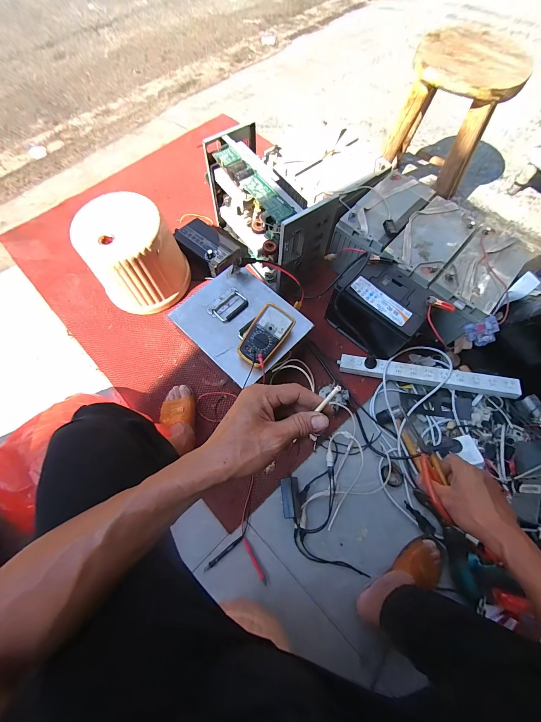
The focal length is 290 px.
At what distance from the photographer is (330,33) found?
1.866 meters

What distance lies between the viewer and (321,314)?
1026 mm

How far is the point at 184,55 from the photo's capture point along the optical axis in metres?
1.666

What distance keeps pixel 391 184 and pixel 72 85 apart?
1704 mm

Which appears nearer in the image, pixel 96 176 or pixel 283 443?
pixel 283 443

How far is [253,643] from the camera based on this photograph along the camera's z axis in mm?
373

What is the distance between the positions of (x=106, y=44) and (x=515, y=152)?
2233 mm

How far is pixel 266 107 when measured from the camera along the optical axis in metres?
1.454

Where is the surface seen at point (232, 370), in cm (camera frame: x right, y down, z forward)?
(-9.8, 2.5, 75.1)

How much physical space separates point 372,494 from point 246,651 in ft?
1.730

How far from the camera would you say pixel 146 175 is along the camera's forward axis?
48.41 inches

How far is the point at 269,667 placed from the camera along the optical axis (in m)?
0.360

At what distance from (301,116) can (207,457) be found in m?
1.692

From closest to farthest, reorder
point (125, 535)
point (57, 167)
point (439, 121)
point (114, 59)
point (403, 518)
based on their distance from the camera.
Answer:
1. point (125, 535)
2. point (403, 518)
3. point (57, 167)
4. point (439, 121)
5. point (114, 59)

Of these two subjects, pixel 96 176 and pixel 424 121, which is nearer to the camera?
pixel 96 176

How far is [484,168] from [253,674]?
6.113ft

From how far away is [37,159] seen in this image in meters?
1.300

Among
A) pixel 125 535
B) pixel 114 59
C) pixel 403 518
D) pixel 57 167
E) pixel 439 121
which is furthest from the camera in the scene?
pixel 114 59

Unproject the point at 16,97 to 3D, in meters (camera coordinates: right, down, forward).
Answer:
(-1.234, -1.281, 1.418)

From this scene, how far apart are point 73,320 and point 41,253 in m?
0.349

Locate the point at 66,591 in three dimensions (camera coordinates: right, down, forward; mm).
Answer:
(-179, 202, 256)

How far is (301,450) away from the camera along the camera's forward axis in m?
0.835

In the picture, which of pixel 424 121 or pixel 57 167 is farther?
pixel 424 121
